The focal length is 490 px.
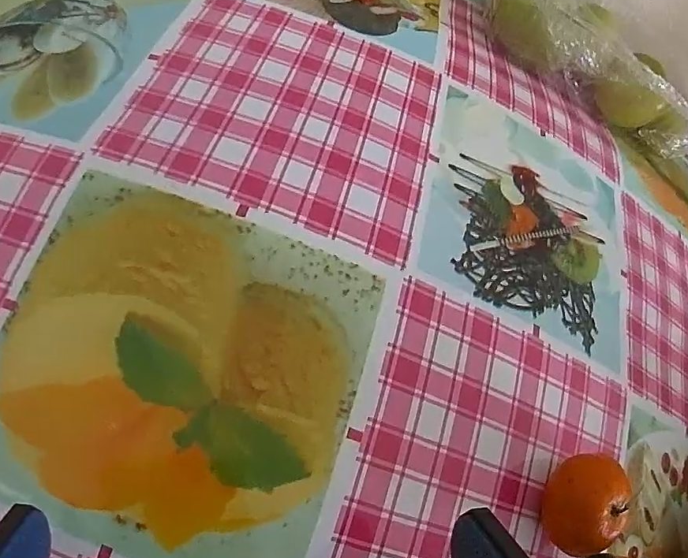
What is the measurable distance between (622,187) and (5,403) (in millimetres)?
326

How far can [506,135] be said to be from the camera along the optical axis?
23.6cm

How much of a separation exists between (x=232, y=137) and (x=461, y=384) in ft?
0.411

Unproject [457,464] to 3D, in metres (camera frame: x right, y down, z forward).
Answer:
(0.041, 0.062, 0.155)

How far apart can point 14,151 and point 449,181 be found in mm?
177

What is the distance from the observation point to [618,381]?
0.651 ft

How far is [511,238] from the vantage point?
207 millimetres

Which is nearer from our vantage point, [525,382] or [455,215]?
[525,382]

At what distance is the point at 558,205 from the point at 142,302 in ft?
0.652

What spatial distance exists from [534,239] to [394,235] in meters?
0.075

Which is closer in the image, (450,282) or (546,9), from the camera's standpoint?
(450,282)

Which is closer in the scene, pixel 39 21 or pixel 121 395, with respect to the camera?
pixel 121 395

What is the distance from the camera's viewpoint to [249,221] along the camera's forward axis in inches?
6.54

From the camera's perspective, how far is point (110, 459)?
0.392 feet

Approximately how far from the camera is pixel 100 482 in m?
0.116

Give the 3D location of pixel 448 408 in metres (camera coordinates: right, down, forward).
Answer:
(0.037, 0.044, 0.163)

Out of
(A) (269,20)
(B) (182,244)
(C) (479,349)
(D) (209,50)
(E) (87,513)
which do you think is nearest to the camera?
(E) (87,513)

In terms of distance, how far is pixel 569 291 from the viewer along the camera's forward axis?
20.8 centimetres

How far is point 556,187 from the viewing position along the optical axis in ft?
0.771

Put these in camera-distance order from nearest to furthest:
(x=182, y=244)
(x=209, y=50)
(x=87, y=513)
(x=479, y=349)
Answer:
(x=87, y=513)
(x=182, y=244)
(x=479, y=349)
(x=209, y=50)

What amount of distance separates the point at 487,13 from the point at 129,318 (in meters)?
0.289

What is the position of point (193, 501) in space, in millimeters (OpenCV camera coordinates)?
(-42, 63, 123)

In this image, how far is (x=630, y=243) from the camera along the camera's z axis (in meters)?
0.243
